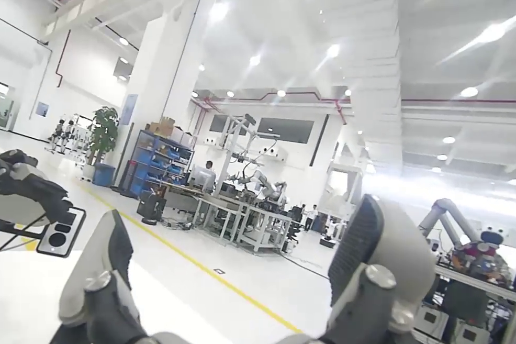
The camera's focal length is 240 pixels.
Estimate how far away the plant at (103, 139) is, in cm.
533.9
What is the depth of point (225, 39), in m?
5.871
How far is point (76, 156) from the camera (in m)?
5.504
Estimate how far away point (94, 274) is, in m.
0.080
